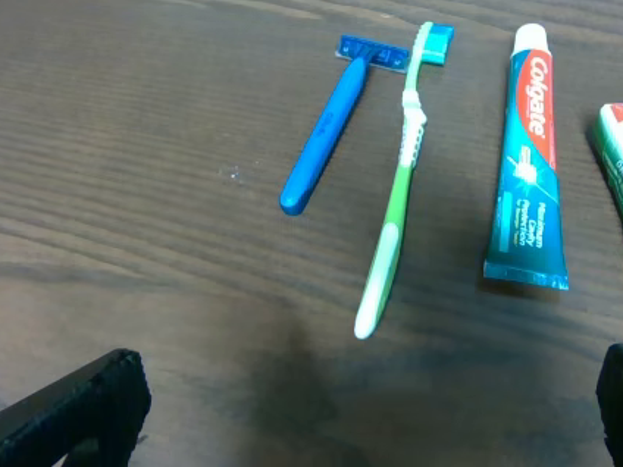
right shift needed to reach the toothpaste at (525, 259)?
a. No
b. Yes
b.
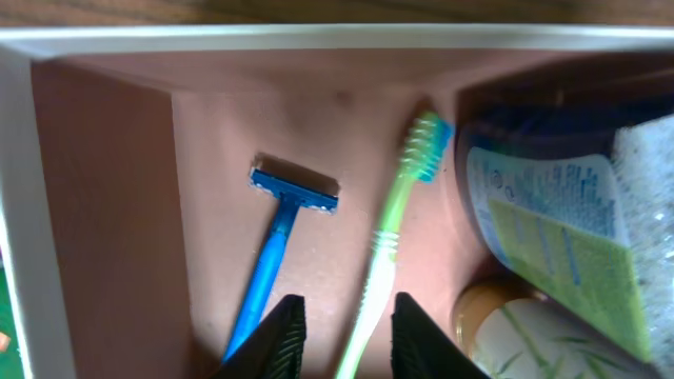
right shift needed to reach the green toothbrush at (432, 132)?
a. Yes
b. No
a.
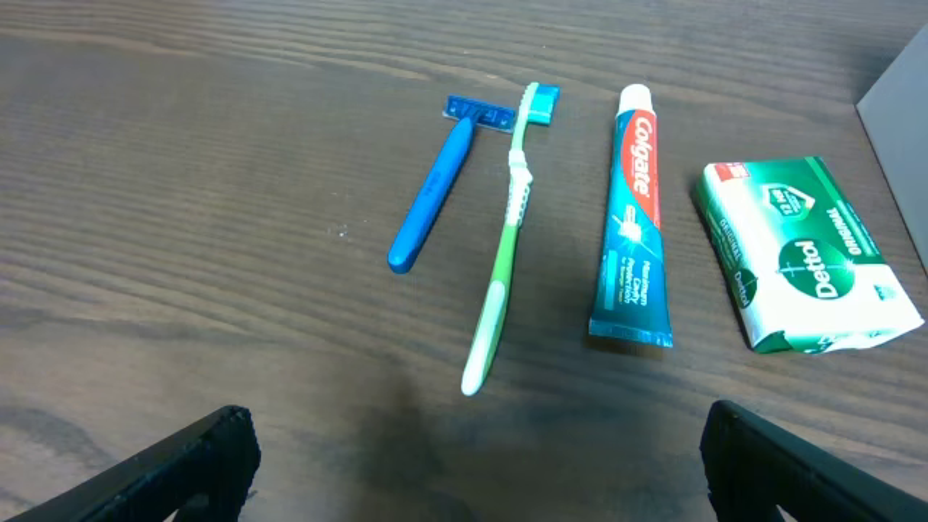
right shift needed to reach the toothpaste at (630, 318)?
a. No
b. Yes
b.
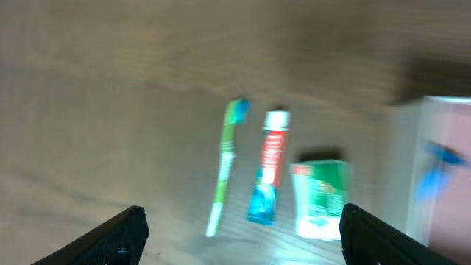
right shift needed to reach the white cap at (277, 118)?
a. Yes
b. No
a.
